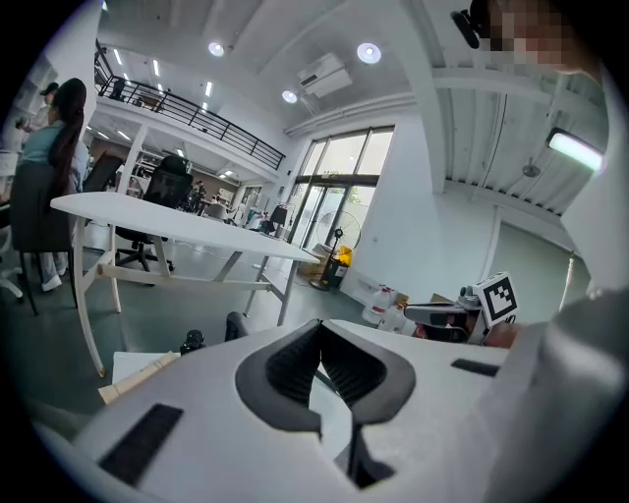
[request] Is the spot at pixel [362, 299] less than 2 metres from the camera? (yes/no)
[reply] no
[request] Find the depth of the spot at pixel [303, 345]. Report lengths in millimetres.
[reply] The spot at pixel [303, 345] sits about 80 millimetres away.
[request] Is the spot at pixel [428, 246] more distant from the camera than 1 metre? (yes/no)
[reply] yes
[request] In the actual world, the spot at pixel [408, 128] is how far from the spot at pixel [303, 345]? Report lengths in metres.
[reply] Roughly 4.356 metres.
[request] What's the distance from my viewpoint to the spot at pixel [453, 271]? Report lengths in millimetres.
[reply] 1793 millimetres from the camera.
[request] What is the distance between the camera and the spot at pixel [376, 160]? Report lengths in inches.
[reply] The depth is 129.0 inches.
